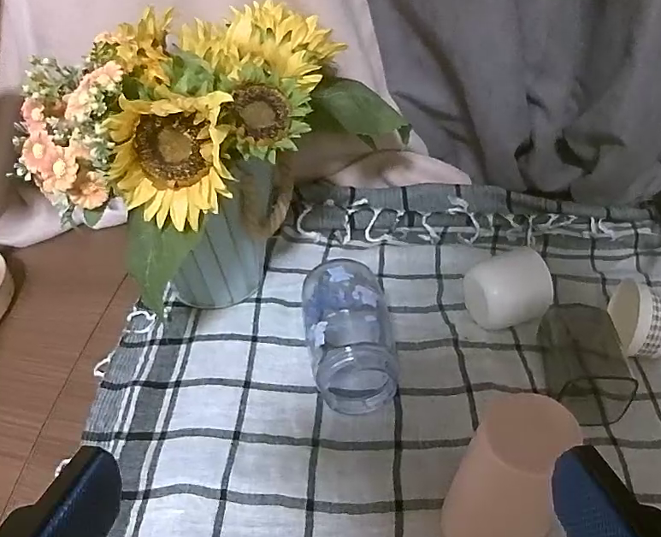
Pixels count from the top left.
Looking at this photo, what's the depth of the surface at x=142, y=436?
Approx. 380 mm.
Measure the surface at x=648, y=369 to the surface at x=651, y=168, straight line.
Approx. 287 mm.
Would the surface at x=321, y=211 be farther from the viewpoint than the surface at x=61, y=191?
Yes.
Find the depth of the surface at x=642, y=222.
Approx. 571 mm.
Checking: how far is the surface at x=56, y=108 from my camera right now?
Approx. 325 mm.
From where this photo was taken, how far away is the surface at x=651, y=168?
Approx. 568 mm.
Give me the depth of the surface at x=648, y=369.
Approx. 420 mm.
